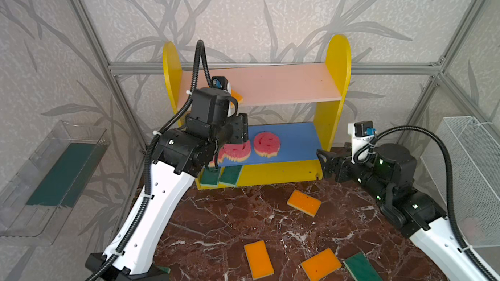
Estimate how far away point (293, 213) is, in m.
1.02
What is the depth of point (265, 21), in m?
0.87
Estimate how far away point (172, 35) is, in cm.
89.2
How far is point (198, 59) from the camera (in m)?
0.47
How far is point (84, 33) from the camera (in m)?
0.85
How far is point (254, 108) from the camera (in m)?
1.13
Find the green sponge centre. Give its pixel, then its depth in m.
(230, 177), 1.095 m
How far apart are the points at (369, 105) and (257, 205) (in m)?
0.62
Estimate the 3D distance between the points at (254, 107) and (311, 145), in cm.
29.3
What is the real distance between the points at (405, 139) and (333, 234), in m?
0.60
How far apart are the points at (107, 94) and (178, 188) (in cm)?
76.8
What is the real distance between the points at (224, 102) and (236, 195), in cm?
62.8
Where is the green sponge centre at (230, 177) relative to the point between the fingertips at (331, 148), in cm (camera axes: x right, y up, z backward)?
-31.0, -8.8, -39.2
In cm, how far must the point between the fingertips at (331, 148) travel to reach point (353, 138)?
11.1
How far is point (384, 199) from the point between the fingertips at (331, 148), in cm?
20.8
